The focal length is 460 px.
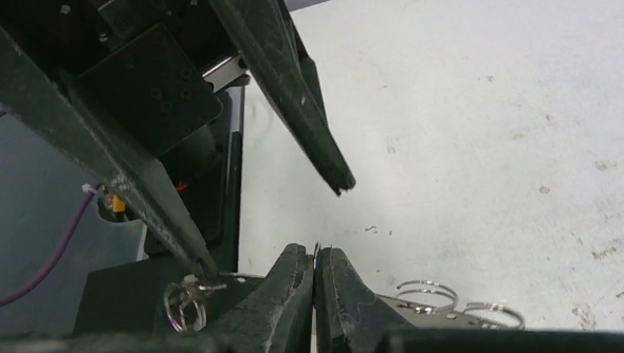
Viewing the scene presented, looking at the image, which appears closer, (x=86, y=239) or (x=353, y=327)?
(x=353, y=327)

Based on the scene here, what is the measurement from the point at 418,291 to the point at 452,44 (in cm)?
28.1

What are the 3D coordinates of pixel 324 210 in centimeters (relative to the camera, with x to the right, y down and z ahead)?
(1.0, 2.8, 37.7)

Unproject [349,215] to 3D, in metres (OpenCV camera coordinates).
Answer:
(0.030, 0.031, 0.366)

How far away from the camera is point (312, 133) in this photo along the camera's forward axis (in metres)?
0.151

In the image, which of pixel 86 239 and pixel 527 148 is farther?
pixel 86 239

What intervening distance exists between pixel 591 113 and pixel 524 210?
0.374ft

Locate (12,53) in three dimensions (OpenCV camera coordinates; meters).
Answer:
(-0.090, -0.037, 0.142)

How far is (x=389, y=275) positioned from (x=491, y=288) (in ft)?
0.224

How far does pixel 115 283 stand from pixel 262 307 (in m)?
0.335

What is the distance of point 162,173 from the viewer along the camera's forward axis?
18.6cm

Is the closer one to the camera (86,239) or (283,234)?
(283,234)

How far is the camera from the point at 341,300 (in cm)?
9.5

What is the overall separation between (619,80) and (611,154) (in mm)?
86

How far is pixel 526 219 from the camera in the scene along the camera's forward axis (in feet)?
1.053

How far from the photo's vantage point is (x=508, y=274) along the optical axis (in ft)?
0.979

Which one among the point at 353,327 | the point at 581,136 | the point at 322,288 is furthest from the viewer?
the point at 581,136

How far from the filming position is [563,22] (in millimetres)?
451

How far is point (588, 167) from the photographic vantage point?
335 millimetres

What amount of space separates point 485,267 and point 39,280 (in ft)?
1.163

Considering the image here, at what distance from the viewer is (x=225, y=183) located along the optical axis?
1.370 feet

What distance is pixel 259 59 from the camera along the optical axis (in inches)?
5.92

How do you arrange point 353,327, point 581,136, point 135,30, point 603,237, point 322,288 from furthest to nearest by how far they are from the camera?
point 581,136 → point 603,237 → point 135,30 → point 322,288 → point 353,327
